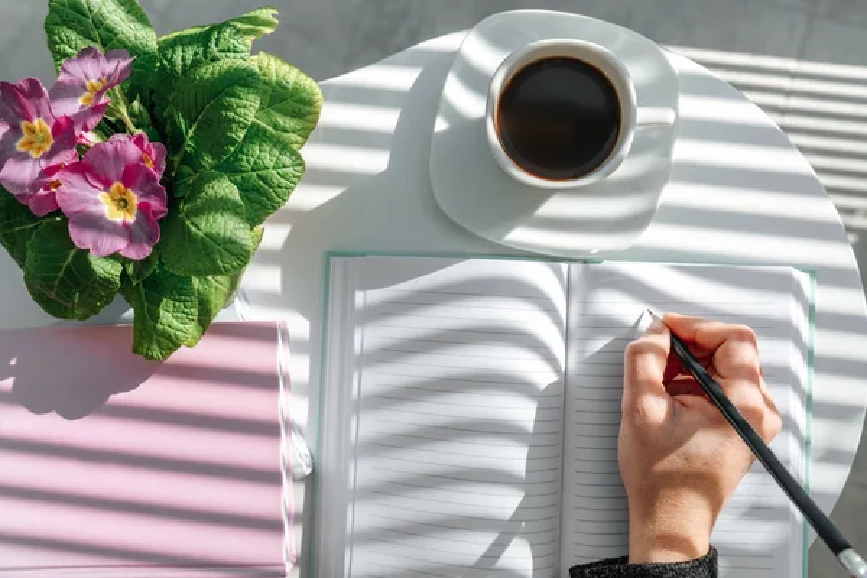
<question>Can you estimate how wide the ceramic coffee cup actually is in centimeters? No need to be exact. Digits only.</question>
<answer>8</answer>
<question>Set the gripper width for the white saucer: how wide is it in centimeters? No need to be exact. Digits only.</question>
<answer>15</answer>
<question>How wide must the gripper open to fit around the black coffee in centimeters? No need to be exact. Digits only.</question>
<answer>7</answer>
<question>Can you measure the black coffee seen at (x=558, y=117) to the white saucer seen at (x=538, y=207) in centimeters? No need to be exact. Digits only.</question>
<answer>5</answer>
